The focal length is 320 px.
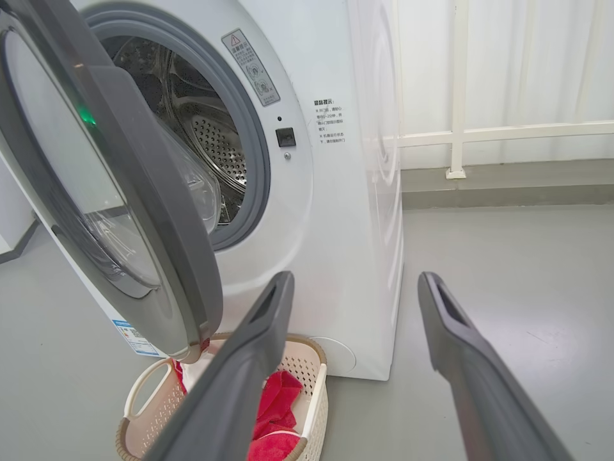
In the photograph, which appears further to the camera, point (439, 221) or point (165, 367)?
point (439, 221)

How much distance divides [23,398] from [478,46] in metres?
1.553

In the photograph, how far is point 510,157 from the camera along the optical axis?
1123 millimetres

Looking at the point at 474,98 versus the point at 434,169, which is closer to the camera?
the point at 474,98

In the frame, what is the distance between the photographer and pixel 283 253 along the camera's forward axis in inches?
18.40

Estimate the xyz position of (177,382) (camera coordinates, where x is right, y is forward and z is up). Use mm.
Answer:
(-216, 549, -255)

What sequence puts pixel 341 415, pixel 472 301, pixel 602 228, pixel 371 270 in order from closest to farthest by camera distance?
pixel 371 270, pixel 341 415, pixel 472 301, pixel 602 228

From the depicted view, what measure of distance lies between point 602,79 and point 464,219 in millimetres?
631

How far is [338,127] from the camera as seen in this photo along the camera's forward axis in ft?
1.094

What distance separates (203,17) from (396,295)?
0.552 meters

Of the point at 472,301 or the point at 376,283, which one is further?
the point at 472,301

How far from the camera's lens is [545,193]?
3.161 ft

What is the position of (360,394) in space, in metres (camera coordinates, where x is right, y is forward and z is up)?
(0.094, 0.548, -0.292)

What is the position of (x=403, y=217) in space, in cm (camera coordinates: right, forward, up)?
(34.6, 108.9, 4.7)

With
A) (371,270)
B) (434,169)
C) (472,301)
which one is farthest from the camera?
(434,169)

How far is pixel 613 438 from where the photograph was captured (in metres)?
0.381

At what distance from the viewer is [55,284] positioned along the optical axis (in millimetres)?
1199

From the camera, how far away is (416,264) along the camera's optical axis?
2.761ft

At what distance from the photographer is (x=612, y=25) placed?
0.795 meters

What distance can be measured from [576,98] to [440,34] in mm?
506

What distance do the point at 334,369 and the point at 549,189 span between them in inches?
37.33

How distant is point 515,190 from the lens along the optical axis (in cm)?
100.0

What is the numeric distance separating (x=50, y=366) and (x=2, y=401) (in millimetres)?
107
